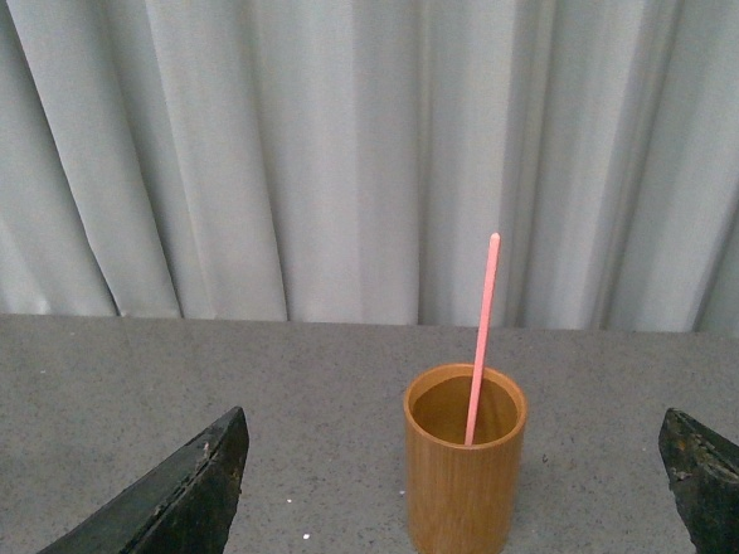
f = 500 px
tool tip to the holder @ (x=462, y=492), in tool frame 2.9 cm right, 19.1 cm down and 14.0 cm forward, gripper frame.
